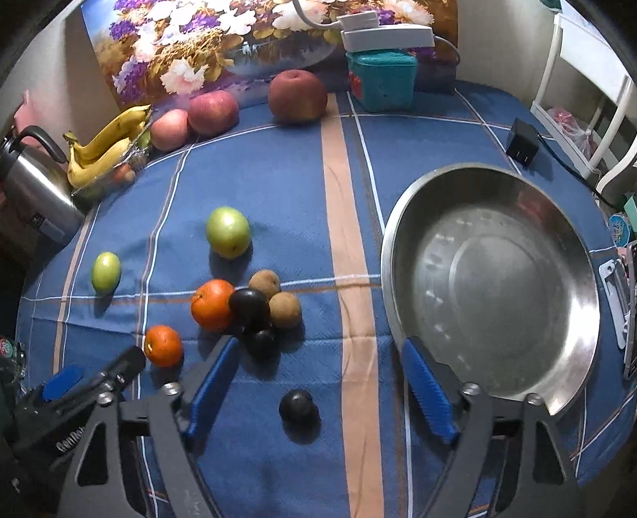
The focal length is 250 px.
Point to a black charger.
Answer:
(521,142)

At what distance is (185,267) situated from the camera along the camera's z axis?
0.707 feet

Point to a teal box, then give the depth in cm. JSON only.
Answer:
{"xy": [381, 78], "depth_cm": 24.0}

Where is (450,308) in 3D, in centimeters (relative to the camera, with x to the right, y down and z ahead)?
(10.2, 3.7, 16.9)

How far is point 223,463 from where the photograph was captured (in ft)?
0.44

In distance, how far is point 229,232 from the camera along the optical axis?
0.19 m

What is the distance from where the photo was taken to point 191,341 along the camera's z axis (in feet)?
0.60

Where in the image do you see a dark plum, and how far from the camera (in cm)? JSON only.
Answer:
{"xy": [297, 405], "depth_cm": 13.9}

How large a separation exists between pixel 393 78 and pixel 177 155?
12.50 inches

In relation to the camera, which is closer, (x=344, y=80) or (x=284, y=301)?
(x=284, y=301)

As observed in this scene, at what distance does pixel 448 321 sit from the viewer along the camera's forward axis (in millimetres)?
165

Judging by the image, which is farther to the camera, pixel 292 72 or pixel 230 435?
pixel 292 72

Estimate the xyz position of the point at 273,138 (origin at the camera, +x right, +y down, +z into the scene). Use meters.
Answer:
(-0.055, -0.150, 0.279)

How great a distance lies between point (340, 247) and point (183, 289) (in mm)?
148

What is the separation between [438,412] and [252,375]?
0.14 metres

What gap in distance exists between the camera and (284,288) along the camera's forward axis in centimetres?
19.3

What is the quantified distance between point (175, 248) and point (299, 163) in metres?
0.16

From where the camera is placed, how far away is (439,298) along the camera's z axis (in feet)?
0.57

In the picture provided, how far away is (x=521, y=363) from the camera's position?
137mm

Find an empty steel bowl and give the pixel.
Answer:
(561, 221)

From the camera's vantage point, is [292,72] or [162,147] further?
[162,147]
